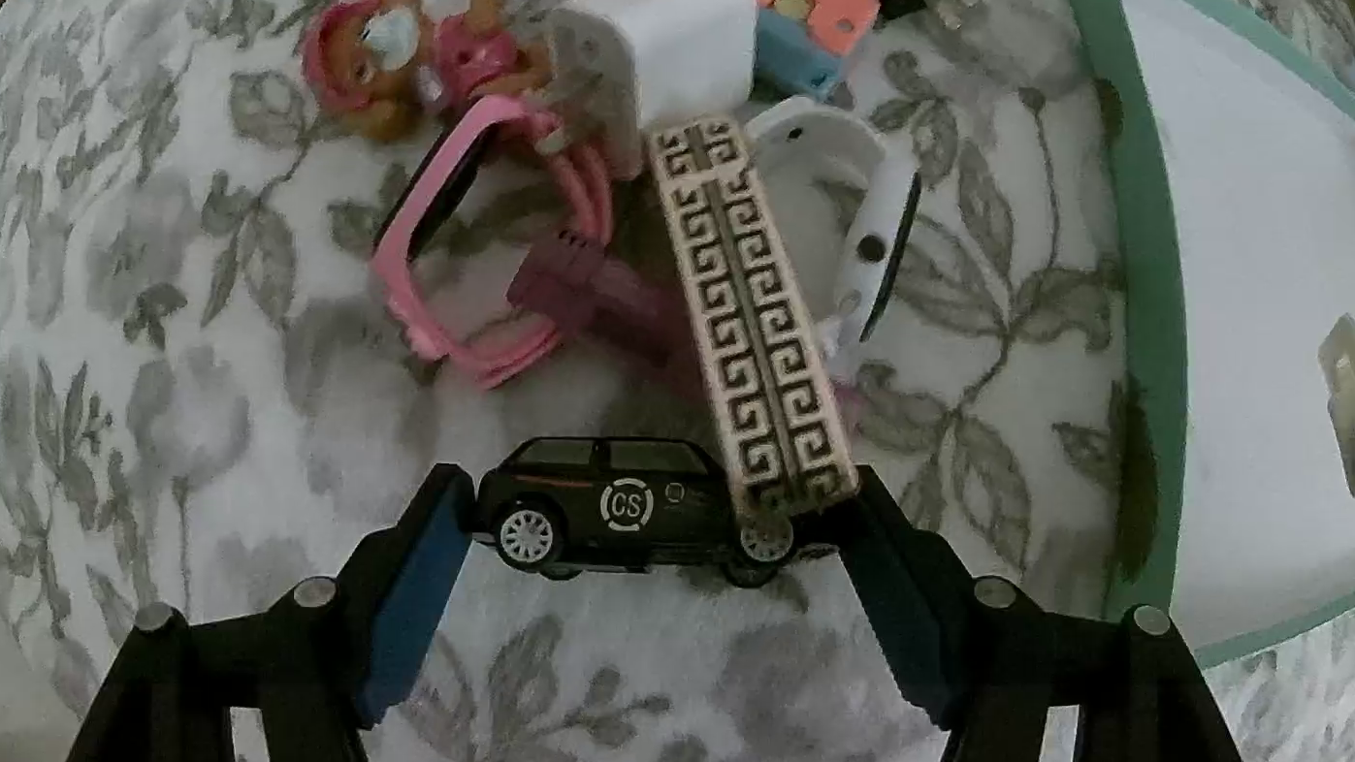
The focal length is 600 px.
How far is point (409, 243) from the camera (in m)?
0.121
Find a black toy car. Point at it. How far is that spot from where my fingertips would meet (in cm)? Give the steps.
Where the fingertips would meet: at (647, 474), depth ≈ 13.1 cm
Black toy car: at (621, 503), depth ≈ 10.0 cm
Ahead = object depth - fingertip depth = 10.0 - 13.1 = -3.1 cm
Right of the fingertips ≈ -0.4 cm
Down from the fingertips ≈ -0.3 cm
Straight-line distance = √(ahead² + right² + down²) = √((-3.1)² + (-0.4)² + (-0.3)²) = 3.1 cm
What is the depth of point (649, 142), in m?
0.114
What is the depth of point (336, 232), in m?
0.152
